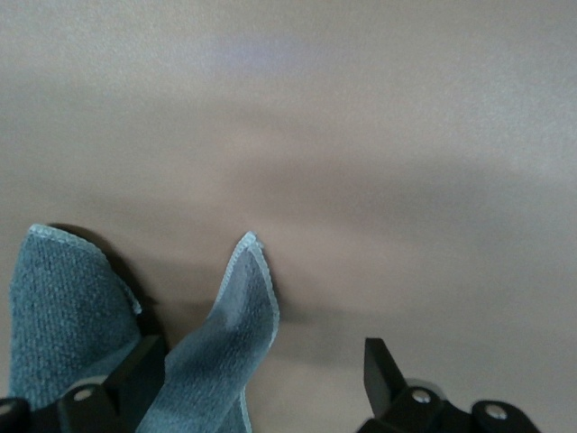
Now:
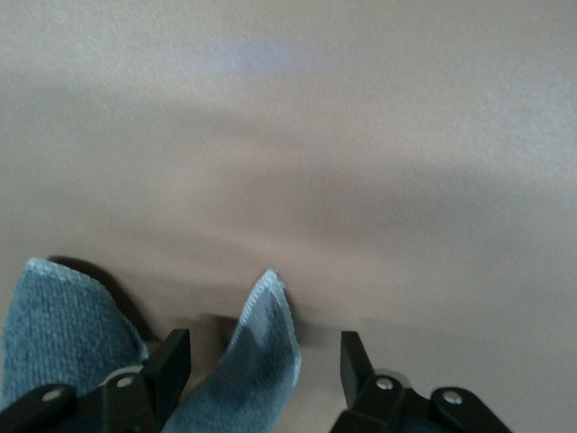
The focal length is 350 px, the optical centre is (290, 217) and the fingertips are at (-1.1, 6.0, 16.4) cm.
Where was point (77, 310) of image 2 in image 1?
[76, 268]
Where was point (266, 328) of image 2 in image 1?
[246, 282]
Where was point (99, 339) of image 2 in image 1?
[96, 294]
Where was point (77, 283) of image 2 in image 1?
[75, 245]
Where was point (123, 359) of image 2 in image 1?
[119, 312]
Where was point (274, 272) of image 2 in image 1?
[253, 234]
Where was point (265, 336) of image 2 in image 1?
[244, 290]
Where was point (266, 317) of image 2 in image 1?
[246, 273]
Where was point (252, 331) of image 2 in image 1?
[233, 285]
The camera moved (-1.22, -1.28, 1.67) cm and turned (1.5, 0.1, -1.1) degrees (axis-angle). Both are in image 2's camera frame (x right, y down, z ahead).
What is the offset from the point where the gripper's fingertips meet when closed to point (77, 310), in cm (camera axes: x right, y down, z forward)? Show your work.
In image 1: (76, 268)
Lens distortion: small
Corrected for the turn = (76, 268) rotated by (-1.5, -0.1, 1.1) degrees = (73, 273)
Disparity in y = 273 − 310 = -37 px
Pixels from centre = 273 − 217 = 56 px
Depth = (focal length × move down − pixels from centre × move ahead) ÷ disparity = (350 × (-1.28) − 56 × 1.67) ÷ (-37) = (-448 − 93.52) ÷ (-37) = -541.52 ÷ (-37) = 14.6 cm
Right of the camera = (x − centre x) × depth ÷ focal length = (77 − 290) × 14.6 ÷ 350 = -8.9 cm
Down from the camera = (y − centre y) × depth ÷ focal length = (310 − 217) × 14.6 ÷ 350 = 3.9 cm
Offset = (right, down, depth) − fingertips = (-8.9, 3.9, 14.6) − (-1.1, 6.0, 16.4) = (-7.8, -2.1, -1.8) cm
Would the fingertips close on that exact spot? no
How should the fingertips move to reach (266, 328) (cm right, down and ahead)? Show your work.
In image 1: (246, 282)
Lens distortion: small
Corrected for the turn = (246, 282) rotated by (-1.5, -0.1, 1.1) degrees = (244, 291)
Disparity in y = 291 − 328 = -37 px
Pixels from centre = 291 − 217 = 74 px
Depth = (focal length × move down − pixels from centre × move ahead) ÷ disparity = (350 × (-1.28) − 74 × 1.67) ÷ (-37) = (-448 − 123.58) ÷ (-37) = -571.58 ÷ (-37) = 15.4 cm
Right of the camera = (x − centre x) × depth ÷ focal length = (266 − 290) × 15.4 ÷ 350 = -1.1 cm
Down from the camera = (y − centre y) × depth ÷ focal length = (328 − 217) × 15.4 ÷ 350 = 4.9 cm
Offset = (right, down, depth) − fingertips = (-1.1, 4.9, 15.4) − (-1.1, 6.0, 16.4) = (0.0, -1.1, -1.0) cm
Would the fingertips close on that exact spot? maybe
